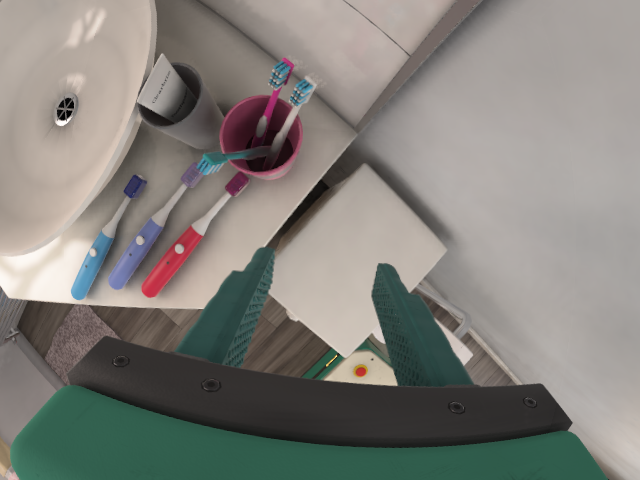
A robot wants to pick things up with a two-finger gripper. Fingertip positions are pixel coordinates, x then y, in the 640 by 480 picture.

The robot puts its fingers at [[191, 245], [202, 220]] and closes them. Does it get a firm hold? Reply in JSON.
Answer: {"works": false, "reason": "too_narrow"}

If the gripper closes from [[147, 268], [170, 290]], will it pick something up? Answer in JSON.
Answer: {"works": false, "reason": "off_balance"}

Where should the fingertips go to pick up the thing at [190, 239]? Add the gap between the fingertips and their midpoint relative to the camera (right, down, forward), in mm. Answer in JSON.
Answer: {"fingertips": [[182, 224], [206, 248]], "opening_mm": 44, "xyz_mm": [-162, -5, 397]}

